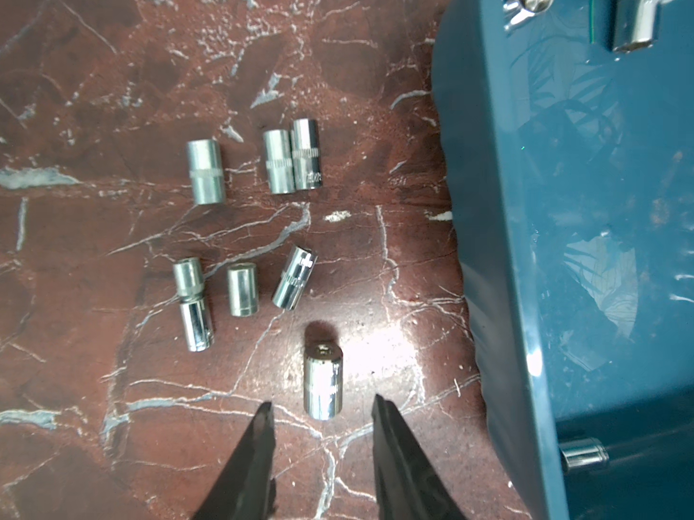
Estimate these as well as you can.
How far the fingers are from the lone socket near x=321, y=375? Reply in plain English. Answer: approx 41 mm
